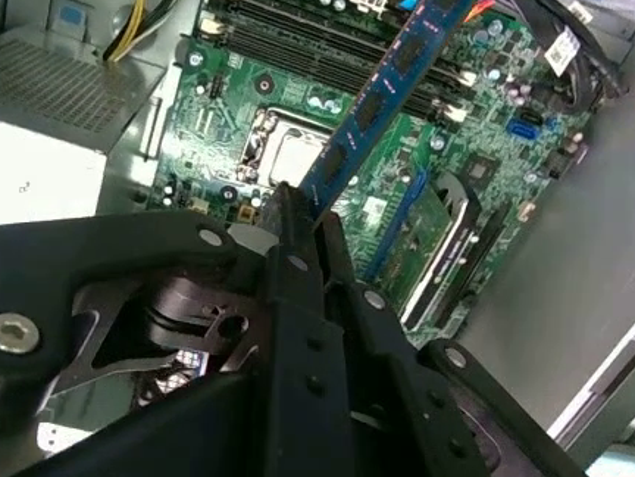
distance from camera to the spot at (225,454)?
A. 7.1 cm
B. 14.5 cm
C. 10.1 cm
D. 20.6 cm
A.
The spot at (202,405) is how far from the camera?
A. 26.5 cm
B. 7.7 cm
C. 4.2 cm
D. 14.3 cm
B.
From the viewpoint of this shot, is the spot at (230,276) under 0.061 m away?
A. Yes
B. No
B.
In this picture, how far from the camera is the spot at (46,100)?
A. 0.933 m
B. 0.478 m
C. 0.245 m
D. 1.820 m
C.
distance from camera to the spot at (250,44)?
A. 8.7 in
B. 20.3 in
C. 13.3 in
C.
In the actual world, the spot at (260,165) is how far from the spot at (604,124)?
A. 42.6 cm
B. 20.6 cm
B.
